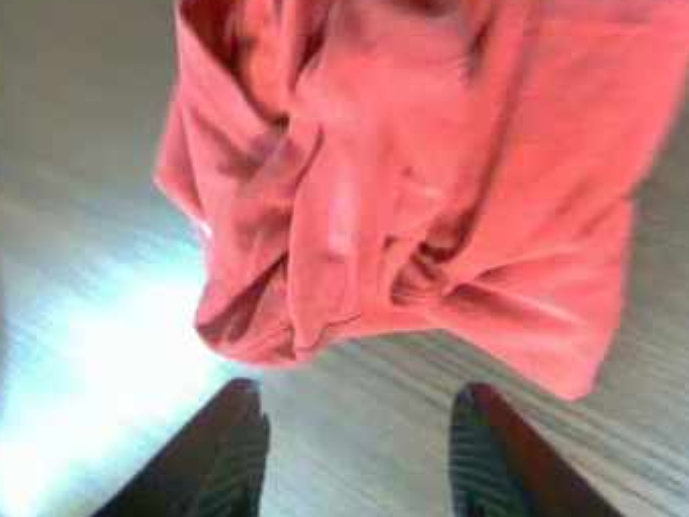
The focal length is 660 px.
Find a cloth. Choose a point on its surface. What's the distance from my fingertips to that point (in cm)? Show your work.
Where the fingertips would meet: pixel (353, 414), depth ≈ 9.5 cm
Cloth: pixel (430, 86), depth ≈ 21.1 cm
Forward = object depth - fingertip depth = 21.1 - 9.5 = 11.6 cm
Right of the fingertips ≈ 2.4 cm
Down from the fingertips ≈ -6.3 cm
Distance = sqrt(forward^2 + right^2 + down^2) = sqrt(11.6^2 + 2.4^2 + (-6.3)^2) = 13.4 cm
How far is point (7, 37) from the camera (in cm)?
49.4
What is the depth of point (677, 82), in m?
0.242
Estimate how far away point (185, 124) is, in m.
0.307
